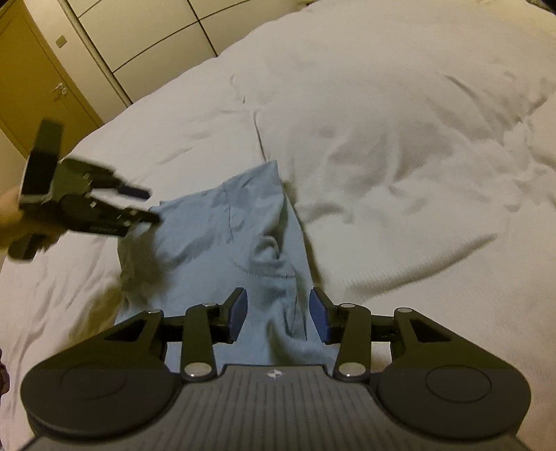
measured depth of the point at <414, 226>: 206 mm.
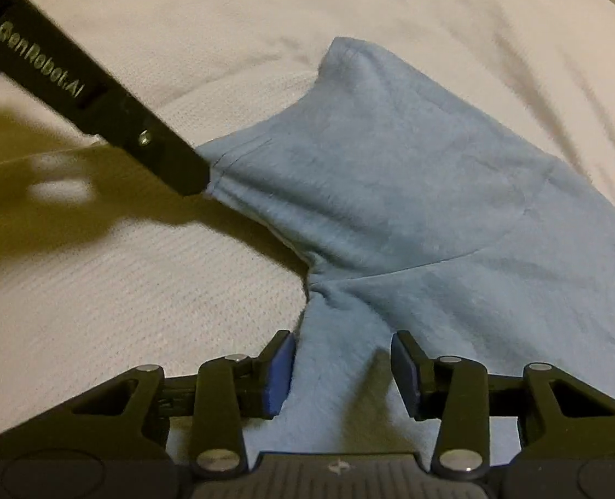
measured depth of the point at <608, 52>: 385 mm.
